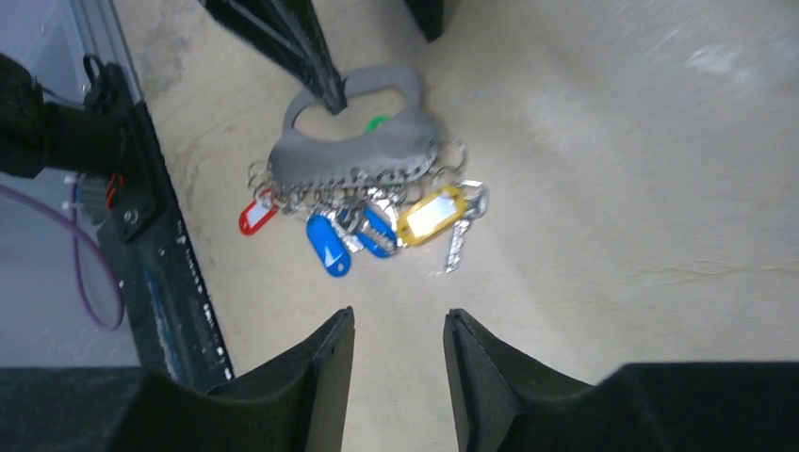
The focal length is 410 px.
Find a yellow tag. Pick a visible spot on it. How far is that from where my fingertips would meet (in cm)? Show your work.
Where the fingertips would meet: at (401, 304), depth ≈ 14.8 cm
Yellow tag: at (439, 209), depth ≈ 24.4 cm
Ahead = object depth - fingertip depth = 24.4 - 14.8 = 9.6 cm
Right of the fingertips ≈ 2.1 cm
Down from the fingertips ≈ -3.9 cm
Total distance = √(ahead² + right² + down²) = √(9.6² + 2.1² + (-3.9)²) = 10.6 cm
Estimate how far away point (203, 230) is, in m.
0.362
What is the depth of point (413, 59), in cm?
26.2
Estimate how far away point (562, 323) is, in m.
0.209
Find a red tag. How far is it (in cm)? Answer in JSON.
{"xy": [256, 216], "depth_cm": 32.6}
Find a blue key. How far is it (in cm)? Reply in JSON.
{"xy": [328, 247], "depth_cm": 28.3}
